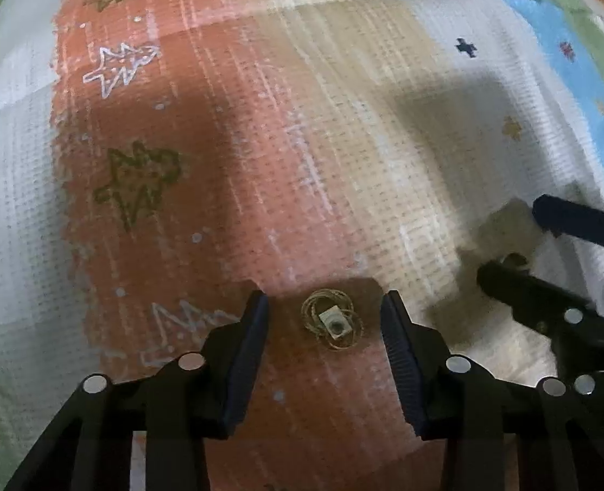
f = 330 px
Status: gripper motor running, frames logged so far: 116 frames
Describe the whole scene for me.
A patterned cloth with broad orange, beige and white bands fills the view, decorated with spiky outlined shapes and small crosses. Two black gripper fingers reach in from the bottom around a small pale piece encircled by a thin coil. More black jointed parts are visible at the right edge.
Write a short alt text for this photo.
Black gripper fingers are positioned on either side of a tiny coiled item on a colourful printed cloth.
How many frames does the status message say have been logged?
116 frames
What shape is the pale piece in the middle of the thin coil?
Roughly square
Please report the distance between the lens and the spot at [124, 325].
11.3 centimeters
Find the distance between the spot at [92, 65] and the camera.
13.0 centimeters
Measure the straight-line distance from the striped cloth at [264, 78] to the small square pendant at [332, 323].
11.0 centimeters
